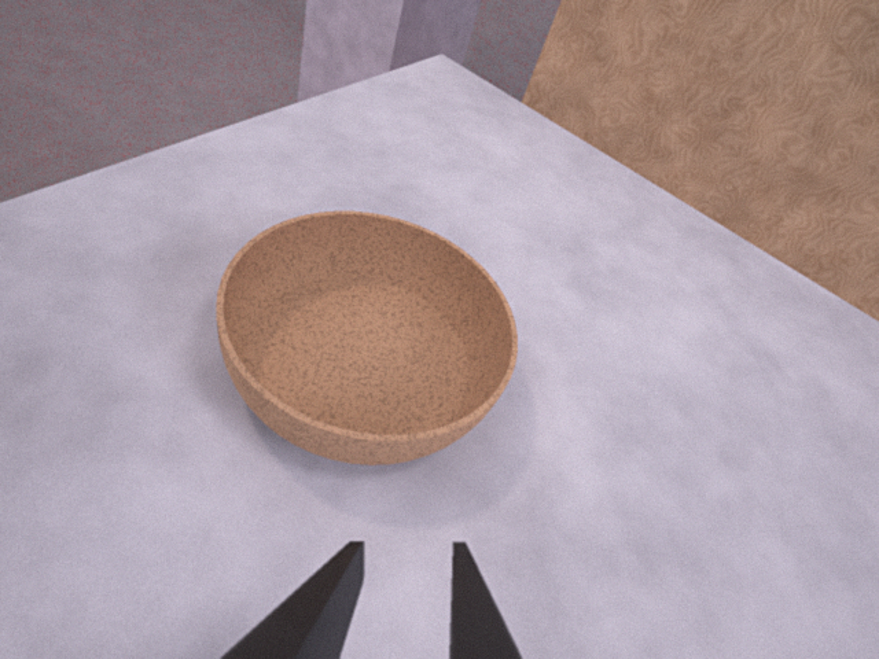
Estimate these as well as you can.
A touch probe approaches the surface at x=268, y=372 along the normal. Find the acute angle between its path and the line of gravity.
0 deg.

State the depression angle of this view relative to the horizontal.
46 deg.

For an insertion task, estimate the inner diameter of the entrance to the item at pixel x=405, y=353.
11 cm.

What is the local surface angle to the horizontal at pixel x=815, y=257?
90 deg.

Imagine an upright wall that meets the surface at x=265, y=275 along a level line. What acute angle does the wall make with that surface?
18 deg.

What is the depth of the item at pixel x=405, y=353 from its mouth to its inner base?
3 cm.

